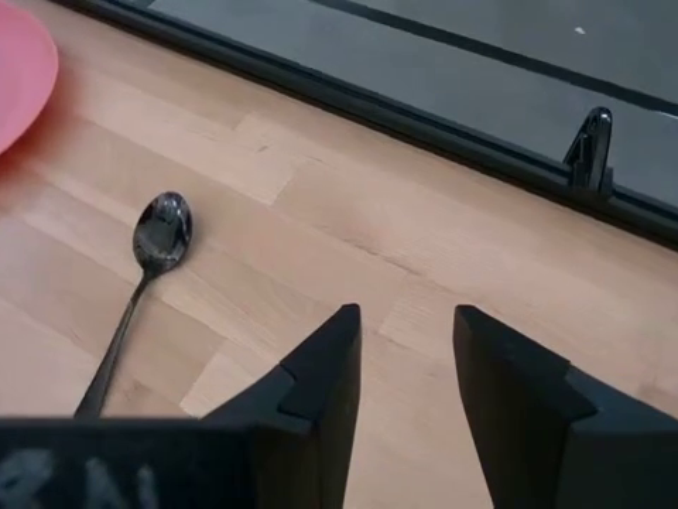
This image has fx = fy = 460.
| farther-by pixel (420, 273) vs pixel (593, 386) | 9.2 inches |
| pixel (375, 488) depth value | 9.5 inches |
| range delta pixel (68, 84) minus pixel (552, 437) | 13.3 inches |
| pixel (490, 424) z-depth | 3.2 inches |
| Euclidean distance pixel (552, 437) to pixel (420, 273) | 9.5 inches |
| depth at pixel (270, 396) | 2.6 inches |
